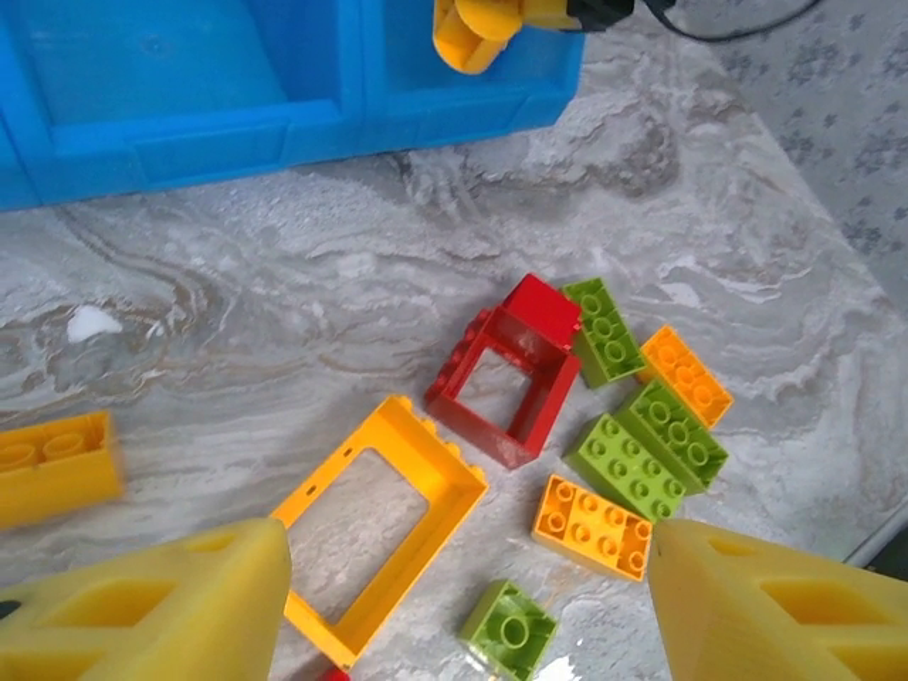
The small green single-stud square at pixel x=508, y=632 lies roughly 0.188 m from the fingertips.
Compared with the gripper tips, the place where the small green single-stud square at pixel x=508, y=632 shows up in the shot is lower.
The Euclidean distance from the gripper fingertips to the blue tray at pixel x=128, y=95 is 0.331 m.
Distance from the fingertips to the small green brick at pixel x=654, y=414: 0.264 m.
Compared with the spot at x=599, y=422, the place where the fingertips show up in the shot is lower.
